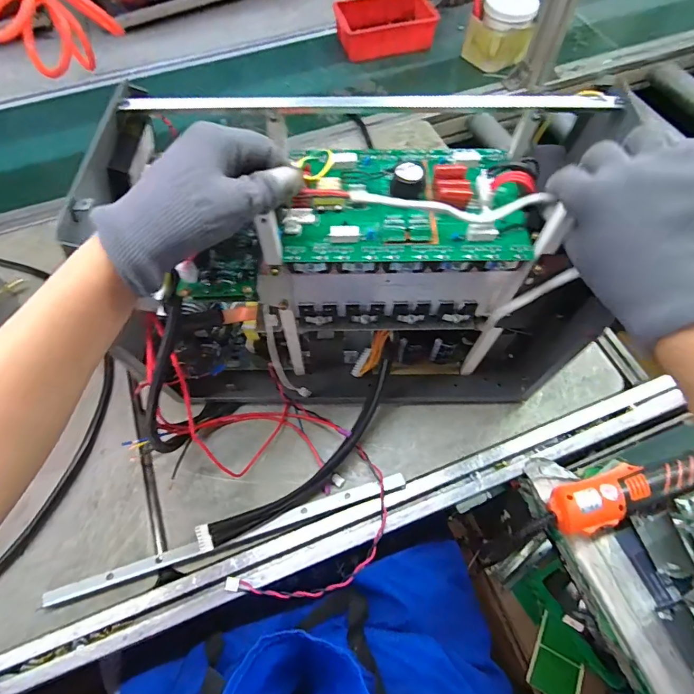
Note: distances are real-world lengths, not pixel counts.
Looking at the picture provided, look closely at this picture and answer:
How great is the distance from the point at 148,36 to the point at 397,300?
976 mm

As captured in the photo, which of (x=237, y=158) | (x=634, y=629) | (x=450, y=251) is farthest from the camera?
(x=634, y=629)

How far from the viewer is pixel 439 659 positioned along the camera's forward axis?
0.463 meters

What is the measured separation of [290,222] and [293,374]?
0.240 m

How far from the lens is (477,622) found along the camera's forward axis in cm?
52.6

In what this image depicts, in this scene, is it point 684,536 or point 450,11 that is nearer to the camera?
point 684,536

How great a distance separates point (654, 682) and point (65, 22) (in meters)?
0.892

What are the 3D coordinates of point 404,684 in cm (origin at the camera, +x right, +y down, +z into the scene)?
(5.7, 33.4, 41.8)

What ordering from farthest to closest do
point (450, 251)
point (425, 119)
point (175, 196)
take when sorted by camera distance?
point (425, 119) → point (450, 251) → point (175, 196)

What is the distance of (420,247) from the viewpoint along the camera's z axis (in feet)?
1.122

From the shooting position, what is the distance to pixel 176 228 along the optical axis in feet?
0.802

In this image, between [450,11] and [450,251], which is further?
[450,11]

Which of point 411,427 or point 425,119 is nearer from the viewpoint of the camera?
point 411,427

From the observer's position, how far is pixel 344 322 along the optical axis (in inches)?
17.21

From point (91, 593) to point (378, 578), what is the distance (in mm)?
322

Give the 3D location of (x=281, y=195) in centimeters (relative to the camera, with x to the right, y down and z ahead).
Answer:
(-4.5, -10.4, 28.9)

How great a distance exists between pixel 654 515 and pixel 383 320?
350 mm

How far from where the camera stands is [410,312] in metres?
0.426

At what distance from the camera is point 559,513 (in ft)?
1.418

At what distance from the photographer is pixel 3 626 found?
44.4 centimetres

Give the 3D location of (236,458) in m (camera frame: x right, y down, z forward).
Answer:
(-0.135, 0.136, 0.519)

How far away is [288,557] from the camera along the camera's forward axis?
47.3 centimetres

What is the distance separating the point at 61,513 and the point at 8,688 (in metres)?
0.161
